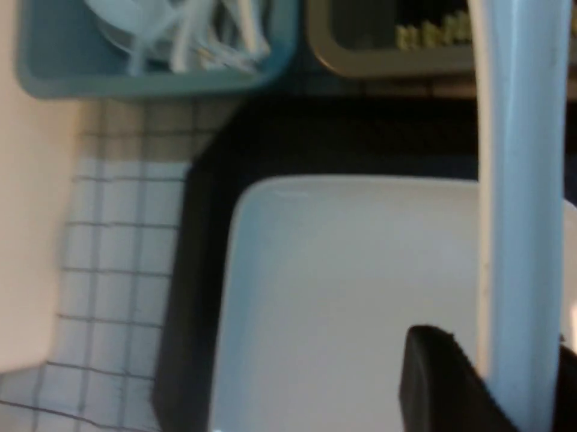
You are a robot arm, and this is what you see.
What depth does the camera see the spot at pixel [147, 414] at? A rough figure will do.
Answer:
44 cm
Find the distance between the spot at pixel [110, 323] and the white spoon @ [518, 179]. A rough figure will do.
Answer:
44 cm
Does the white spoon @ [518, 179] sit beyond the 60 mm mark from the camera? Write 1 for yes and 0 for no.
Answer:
1
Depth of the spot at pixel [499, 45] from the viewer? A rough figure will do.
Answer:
9 cm
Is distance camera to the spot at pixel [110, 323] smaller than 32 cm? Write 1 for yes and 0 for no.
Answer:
0
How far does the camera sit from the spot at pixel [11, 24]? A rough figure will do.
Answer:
39 cm
